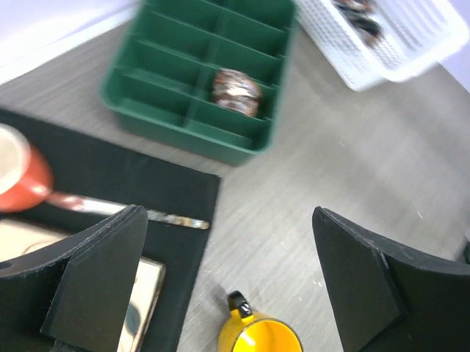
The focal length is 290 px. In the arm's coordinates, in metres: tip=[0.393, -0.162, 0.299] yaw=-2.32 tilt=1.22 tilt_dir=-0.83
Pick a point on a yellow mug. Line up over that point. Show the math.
Yellow mug: at (248, 323)
Going straight down, the gripper lands at: (188, 254)
Gap right in the picture: about 0.065 m
Gap up in the picture: about -0.080 m
Picture right, in the arm's axes = (cos(yaw), sin(yaw)) = (cos(-2.32), sin(-2.32)) = (-0.681, -0.732)
Picture up, in the arm's axes = (-sin(yaw), cos(yaw)) = (0.732, -0.681)
Move = gap right * picture right + gap up * picture up = 0.065 * (-0.681, -0.732) + (-0.080) * (0.732, -0.681) = (-0.103, 0.007) m
Goal = tip + move = (0.393, -0.162) + (-0.103, 0.007) = (0.290, -0.155) m
Distance to move = sqrt((-0.103)^2 + 0.007^2) = 0.103 m
Already lined up (within 0.02 m)? 0.103 >= 0.02, so no
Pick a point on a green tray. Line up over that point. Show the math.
Green tray: at (157, 87)
Going straight down, the gripper lands at: (188, 254)
Gap right in the picture: about -0.059 m
Gap up in the picture: about 0.218 m
Picture right, in the arm's axes = (cos(yaw), sin(yaw)) = (cos(-2.32), sin(-2.32)) = (-0.681, -0.732)
Picture up, in the arm's axes = (-sin(yaw), cos(yaw)) = (0.732, -0.681)
Move = gap right * picture right + gap up * picture up = -0.059 * (-0.681, -0.732) + 0.218 * (0.732, -0.681) = (0.200, -0.105) m
Goal = tip + move = (0.393, -0.162) + (0.200, -0.105) = (0.593, -0.267) m
Distance to move = sqrt(0.200^2 + (-0.105)^2) = 0.226 m
Already lined up (within 0.02 m)? 0.226 >= 0.02, so no
